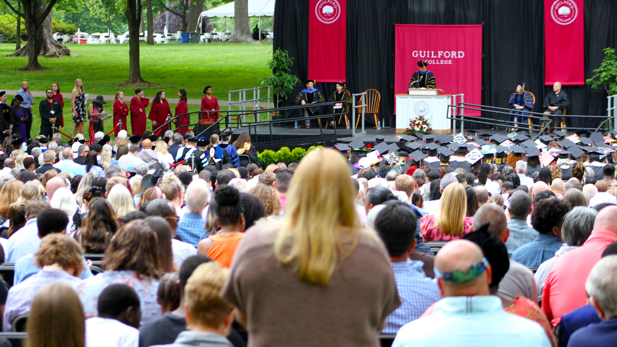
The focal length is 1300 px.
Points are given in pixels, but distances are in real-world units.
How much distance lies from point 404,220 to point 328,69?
33.4 meters

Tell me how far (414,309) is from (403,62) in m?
32.4

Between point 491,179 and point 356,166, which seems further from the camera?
point 356,166

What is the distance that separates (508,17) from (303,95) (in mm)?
6228

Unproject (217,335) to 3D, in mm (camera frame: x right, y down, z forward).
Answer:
(-353, 626, 5046)

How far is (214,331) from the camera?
16.7 feet

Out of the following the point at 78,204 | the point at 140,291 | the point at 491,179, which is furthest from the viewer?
the point at 491,179

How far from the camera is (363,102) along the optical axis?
34408 mm

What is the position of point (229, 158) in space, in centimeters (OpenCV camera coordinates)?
(-139, -26, 2311)

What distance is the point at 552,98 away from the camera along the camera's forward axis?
3504 centimetres

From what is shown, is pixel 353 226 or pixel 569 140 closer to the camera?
pixel 353 226

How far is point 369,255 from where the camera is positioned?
14.4 ft

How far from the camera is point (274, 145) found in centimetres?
3228

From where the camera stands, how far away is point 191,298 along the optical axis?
16.7 ft

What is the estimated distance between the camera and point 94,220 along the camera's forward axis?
9247 millimetres

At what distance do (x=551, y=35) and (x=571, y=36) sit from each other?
1.88ft

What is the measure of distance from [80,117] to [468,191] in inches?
1010

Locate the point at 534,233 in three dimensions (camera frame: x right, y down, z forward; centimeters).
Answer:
(180, 48, 1038)

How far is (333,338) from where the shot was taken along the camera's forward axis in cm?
429

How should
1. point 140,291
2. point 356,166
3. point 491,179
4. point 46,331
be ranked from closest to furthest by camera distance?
point 46,331, point 140,291, point 491,179, point 356,166

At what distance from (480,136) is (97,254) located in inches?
983

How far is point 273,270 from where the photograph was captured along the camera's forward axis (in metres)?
4.26

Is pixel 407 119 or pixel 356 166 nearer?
pixel 356 166
